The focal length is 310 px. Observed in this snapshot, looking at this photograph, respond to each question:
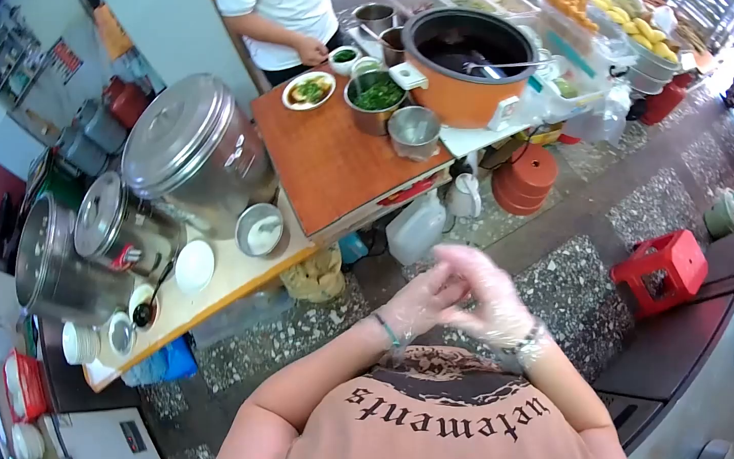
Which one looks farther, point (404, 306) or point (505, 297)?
point (404, 306)

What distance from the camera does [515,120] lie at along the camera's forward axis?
2.631 feet

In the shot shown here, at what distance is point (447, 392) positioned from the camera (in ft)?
0.870

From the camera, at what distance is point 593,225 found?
4.766 feet

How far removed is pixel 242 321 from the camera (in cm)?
142.5

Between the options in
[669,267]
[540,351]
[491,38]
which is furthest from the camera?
[669,267]

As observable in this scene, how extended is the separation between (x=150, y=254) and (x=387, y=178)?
85.8 cm

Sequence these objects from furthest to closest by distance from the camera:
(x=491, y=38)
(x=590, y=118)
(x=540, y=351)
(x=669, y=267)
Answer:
(x=669, y=267) → (x=590, y=118) → (x=491, y=38) → (x=540, y=351)

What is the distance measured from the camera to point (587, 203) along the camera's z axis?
1502 millimetres

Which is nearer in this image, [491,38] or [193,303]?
[491,38]

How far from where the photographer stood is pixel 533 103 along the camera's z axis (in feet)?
2.567

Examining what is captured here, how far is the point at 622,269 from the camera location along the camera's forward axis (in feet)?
4.239

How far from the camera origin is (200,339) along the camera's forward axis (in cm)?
142.7

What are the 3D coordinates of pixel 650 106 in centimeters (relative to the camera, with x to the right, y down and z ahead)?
(207.4, -102.8, 149.3)

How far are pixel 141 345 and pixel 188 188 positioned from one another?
0.590 m

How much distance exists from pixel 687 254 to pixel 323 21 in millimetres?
1901

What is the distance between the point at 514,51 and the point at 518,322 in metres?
0.884

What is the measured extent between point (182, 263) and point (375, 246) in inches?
35.59

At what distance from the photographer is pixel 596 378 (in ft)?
3.731

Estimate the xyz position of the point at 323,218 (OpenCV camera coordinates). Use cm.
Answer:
(-11.7, -2.9, 83.8)

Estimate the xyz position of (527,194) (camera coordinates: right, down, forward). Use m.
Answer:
(0.735, -0.177, 1.315)

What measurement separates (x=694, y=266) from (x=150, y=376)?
9.287 ft
